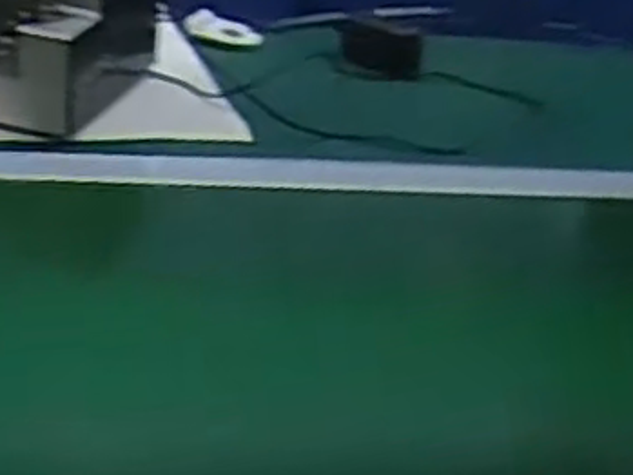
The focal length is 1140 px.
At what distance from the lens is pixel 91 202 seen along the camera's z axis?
1192 millimetres

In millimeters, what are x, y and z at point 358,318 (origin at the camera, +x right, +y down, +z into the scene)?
(42, 81, 1147)

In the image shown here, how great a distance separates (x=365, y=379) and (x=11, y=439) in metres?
0.386

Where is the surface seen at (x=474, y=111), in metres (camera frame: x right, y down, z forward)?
(0.146, -0.116, 1.060)

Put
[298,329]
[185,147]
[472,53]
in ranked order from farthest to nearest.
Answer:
[298,329] → [472,53] → [185,147]

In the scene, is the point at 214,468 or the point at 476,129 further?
the point at 214,468

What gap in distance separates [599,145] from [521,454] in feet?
0.961

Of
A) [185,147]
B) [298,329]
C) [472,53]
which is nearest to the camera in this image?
[185,147]

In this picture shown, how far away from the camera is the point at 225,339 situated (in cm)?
118.2

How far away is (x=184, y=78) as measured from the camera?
3.143 ft

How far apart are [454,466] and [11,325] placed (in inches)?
19.05

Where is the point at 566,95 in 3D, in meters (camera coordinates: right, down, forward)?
(0.223, -0.127, 1.025)

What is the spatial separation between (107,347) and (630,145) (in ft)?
1.854

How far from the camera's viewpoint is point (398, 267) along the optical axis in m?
1.126

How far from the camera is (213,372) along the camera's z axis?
1.184m

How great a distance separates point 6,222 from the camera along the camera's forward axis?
119.5cm

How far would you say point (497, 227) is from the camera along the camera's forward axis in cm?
107.8

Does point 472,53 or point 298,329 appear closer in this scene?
point 472,53

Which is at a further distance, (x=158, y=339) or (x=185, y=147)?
(x=158, y=339)

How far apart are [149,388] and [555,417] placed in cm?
41.8

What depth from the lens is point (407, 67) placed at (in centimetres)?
106.9

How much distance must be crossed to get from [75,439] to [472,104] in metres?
0.540

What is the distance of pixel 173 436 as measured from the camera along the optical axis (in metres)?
1.182
